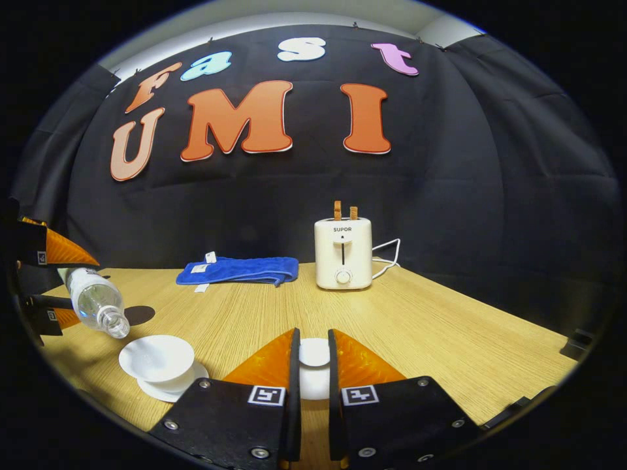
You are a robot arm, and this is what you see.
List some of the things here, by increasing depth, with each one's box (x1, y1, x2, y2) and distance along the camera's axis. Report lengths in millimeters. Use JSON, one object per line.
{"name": "white toaster", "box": [315, 217, 372, 290], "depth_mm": 425}
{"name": "orange letter", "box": [181, 80, 293, 161], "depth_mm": 538}
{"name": "blue towel", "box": [176, 257, 298, 287], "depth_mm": 550}
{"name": "orange letter", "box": [340, 84, 391, 154], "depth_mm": 605}

